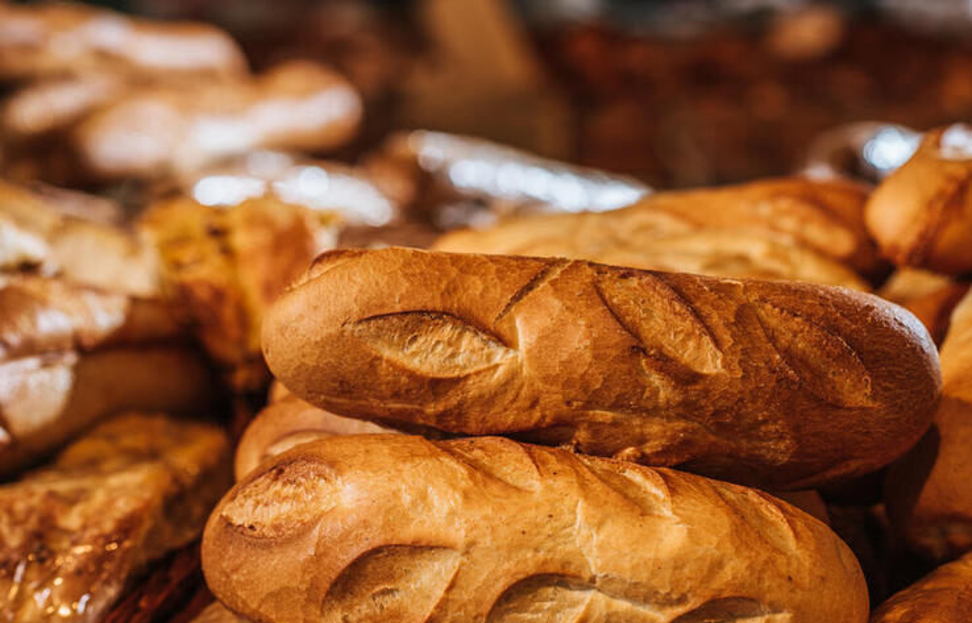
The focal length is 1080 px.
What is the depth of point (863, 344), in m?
0.46
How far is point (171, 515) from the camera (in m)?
0.56
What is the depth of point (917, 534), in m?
0.50
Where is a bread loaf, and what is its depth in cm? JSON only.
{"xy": [611, 358], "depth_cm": 44.0}
